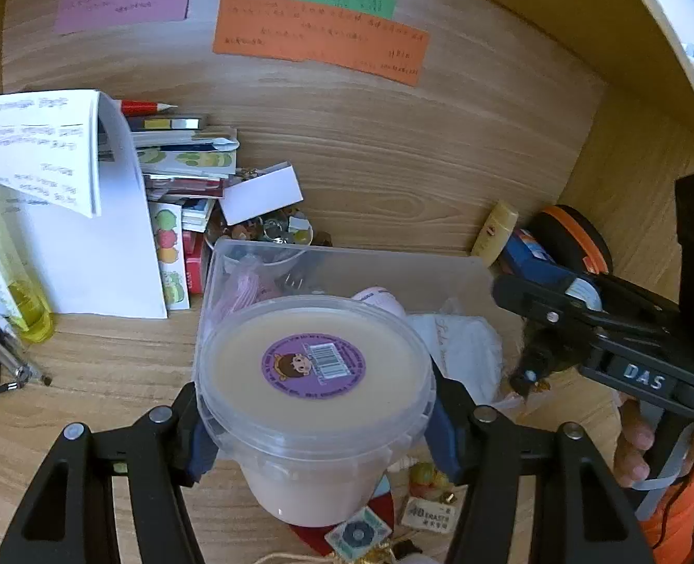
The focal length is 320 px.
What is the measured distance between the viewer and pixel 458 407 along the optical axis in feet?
0.267

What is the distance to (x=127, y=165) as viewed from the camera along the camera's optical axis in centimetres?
15.3

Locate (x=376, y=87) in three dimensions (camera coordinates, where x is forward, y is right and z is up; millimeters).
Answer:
(282, 33, 197)

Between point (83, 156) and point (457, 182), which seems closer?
point (83, 156)

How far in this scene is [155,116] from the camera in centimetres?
21.5

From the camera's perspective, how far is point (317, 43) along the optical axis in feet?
0.780

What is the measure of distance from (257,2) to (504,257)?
43.8 centimetres

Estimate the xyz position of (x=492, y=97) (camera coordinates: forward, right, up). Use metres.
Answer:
(0.309, 0.179, 0.217)

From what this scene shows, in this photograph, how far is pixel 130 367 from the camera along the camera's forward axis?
214mm

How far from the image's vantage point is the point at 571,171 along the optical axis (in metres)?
0.405

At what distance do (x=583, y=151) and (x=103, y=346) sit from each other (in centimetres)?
66.8

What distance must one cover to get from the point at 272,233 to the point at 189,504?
0.777 ft

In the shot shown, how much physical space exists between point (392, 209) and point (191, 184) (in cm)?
25.7

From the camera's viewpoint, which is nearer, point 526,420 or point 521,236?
point 526,420

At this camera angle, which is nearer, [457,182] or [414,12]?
[414,12]

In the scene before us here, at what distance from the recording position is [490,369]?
0.233 meters

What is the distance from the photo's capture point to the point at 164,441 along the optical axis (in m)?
0.060

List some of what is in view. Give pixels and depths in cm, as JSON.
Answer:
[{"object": "cluttered wooden desk", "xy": [377, 152], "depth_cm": 33.5}]
